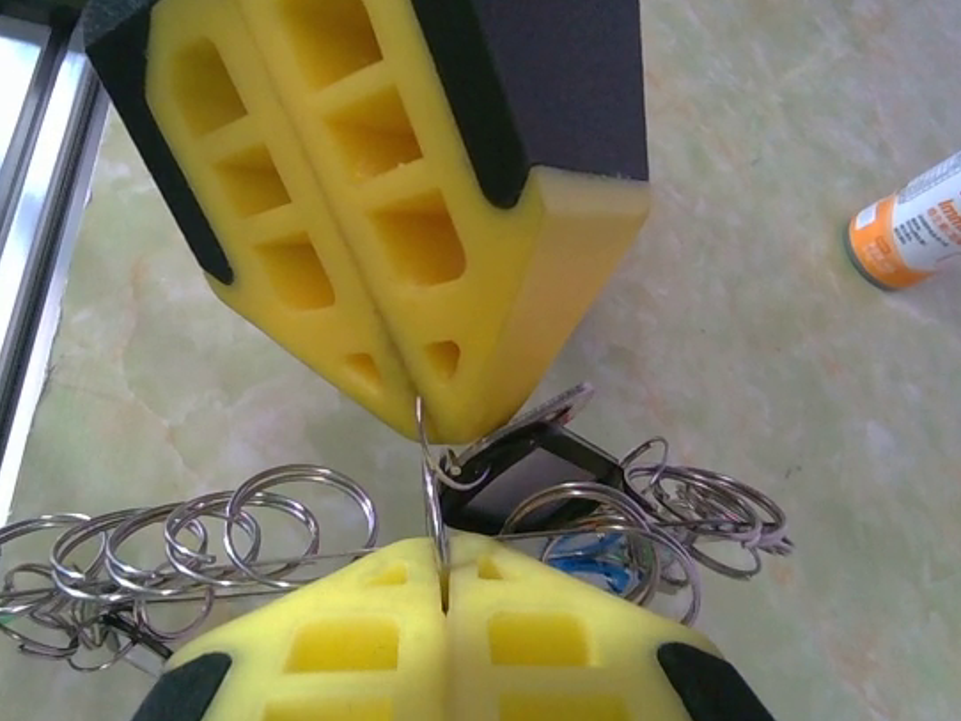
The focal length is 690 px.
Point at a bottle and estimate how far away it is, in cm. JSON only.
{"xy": [935, 220], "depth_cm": 36.4}
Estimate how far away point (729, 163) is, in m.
0.413
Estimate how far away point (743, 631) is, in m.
0.292
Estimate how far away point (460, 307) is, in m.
0.075
